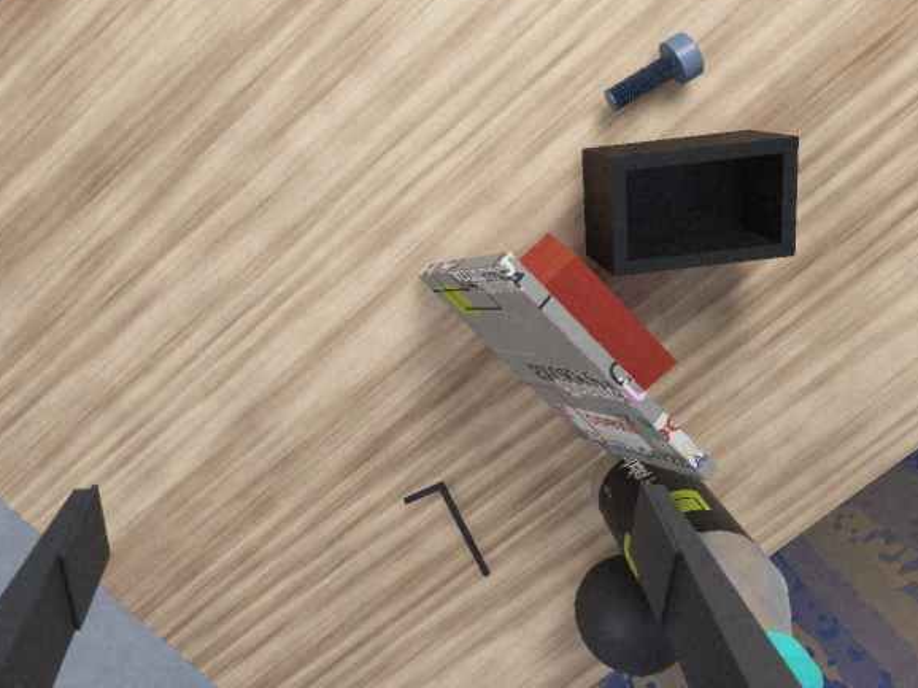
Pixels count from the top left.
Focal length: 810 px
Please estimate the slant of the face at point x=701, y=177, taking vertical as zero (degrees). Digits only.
90
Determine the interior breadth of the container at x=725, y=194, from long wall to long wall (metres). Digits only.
0.042
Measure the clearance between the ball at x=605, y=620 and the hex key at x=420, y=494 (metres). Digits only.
0.049
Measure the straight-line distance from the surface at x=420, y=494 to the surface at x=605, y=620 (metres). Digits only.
0.117
